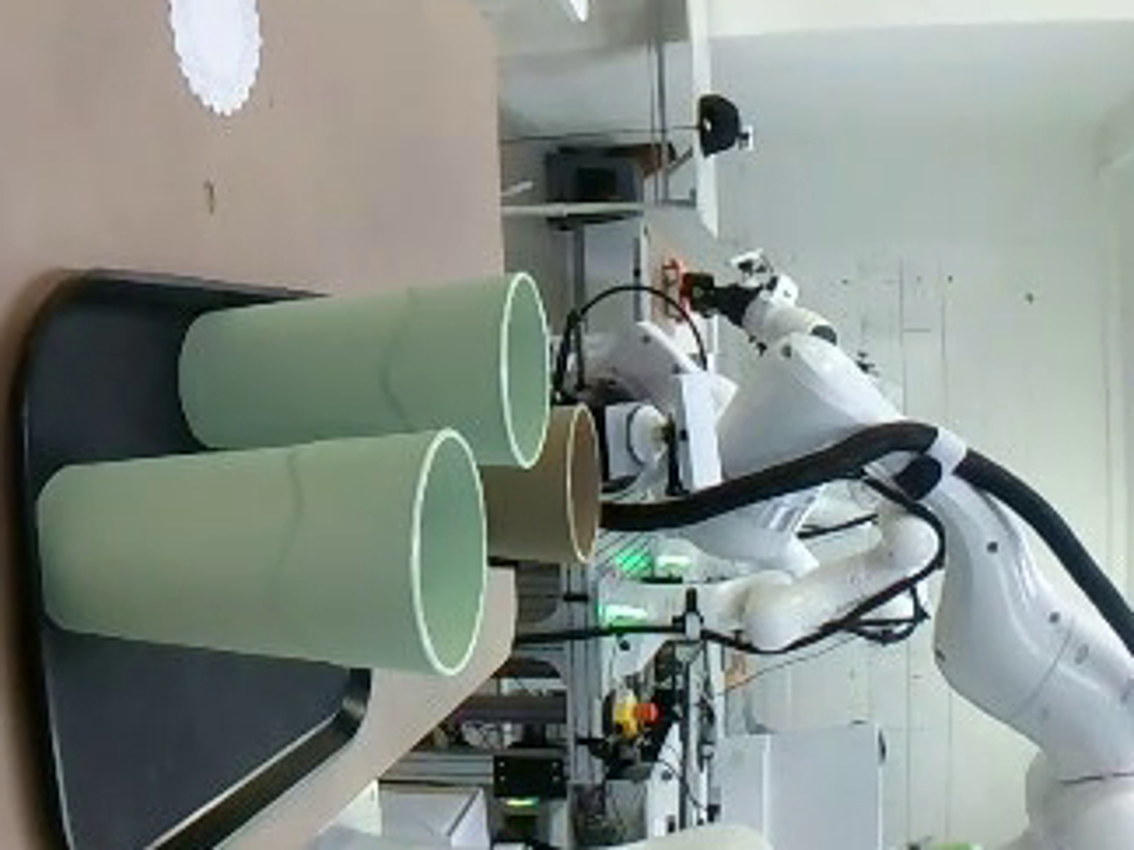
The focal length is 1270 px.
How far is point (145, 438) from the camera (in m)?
0.533
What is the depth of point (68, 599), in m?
0.443
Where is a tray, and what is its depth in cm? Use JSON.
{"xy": [162, 746], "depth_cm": 53.3}
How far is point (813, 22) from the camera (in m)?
4.027
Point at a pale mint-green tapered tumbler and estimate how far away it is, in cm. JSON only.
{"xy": [341, 547], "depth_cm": 40.7}
